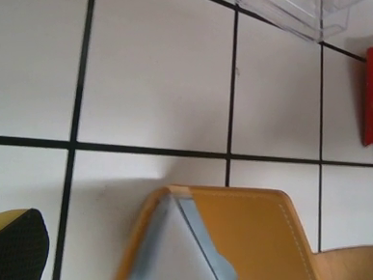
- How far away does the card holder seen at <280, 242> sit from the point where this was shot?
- Around 173 millimeters.
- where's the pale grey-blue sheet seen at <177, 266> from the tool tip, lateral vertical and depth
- Left by 25 millimeters, down by 88 millimeters and forward by 59 millimeters.
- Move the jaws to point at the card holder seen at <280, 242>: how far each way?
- Right by 23 millimeters and down by 67 millimeters.
